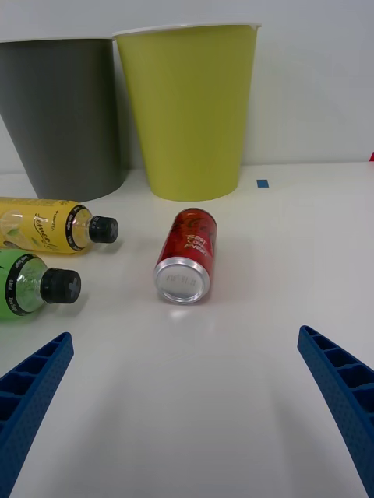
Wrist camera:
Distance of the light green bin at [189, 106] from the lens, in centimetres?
Approximately 40.2 cm
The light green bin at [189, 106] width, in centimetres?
Approximately 17.5 cm
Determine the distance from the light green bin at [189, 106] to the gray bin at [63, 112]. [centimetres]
Approximately 17.9 cm
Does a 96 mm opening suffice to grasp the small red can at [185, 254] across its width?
Yes
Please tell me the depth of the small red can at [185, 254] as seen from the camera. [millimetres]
Approximately 267 mm
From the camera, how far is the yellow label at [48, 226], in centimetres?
Approximately 34.0 cm
